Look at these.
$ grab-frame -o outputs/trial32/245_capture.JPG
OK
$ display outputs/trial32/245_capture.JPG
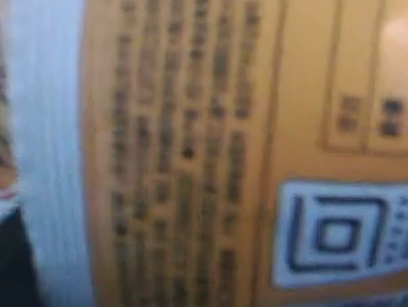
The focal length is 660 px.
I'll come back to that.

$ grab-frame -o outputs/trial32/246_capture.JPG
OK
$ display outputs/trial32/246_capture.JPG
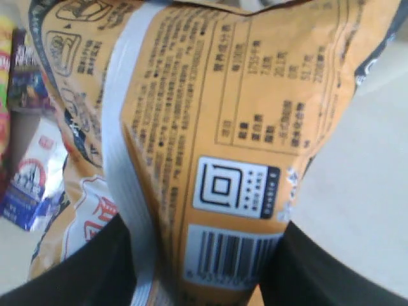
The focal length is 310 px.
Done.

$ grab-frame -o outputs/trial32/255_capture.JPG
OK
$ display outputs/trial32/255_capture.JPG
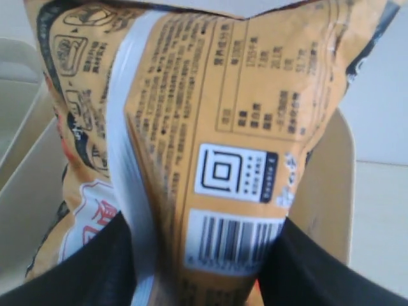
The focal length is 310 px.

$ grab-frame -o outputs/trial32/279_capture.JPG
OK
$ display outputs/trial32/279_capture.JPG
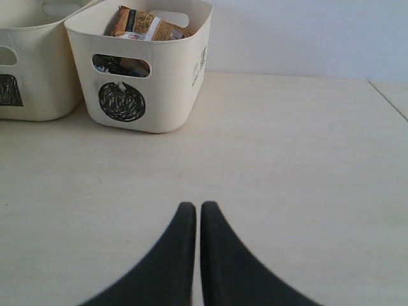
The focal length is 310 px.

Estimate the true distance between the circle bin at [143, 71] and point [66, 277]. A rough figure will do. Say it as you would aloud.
twenty-seven centimetres
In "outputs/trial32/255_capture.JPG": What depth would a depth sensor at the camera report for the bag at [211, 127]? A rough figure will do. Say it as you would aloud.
seven centimetres
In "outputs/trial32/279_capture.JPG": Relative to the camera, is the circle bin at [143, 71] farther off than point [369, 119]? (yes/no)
no
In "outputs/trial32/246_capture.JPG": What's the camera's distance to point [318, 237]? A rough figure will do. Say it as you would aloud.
thirty-one centimetres
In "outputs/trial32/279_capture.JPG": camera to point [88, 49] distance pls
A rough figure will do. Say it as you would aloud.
thirty-nine centimetres
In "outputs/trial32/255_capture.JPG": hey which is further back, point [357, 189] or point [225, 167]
point [357, 189]
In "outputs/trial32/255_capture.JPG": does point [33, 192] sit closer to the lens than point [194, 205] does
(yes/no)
no
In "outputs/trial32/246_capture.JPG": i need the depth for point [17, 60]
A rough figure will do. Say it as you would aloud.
thirty-six centimetres
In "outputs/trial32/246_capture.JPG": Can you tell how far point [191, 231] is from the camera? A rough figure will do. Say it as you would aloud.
seven centimetres
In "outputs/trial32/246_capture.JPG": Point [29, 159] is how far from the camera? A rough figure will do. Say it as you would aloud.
thirty-three centimetres
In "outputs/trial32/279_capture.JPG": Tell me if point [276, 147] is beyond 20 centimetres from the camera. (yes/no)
yes
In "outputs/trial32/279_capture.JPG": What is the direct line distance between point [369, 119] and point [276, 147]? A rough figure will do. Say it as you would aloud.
twenty centimetres
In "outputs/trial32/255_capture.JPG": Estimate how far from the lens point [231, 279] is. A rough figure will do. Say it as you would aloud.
seven centimetres
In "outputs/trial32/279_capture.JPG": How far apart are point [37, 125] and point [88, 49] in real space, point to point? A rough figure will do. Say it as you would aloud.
sixteen centimetres
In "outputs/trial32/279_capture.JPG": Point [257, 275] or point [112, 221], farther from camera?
point [112, 221]
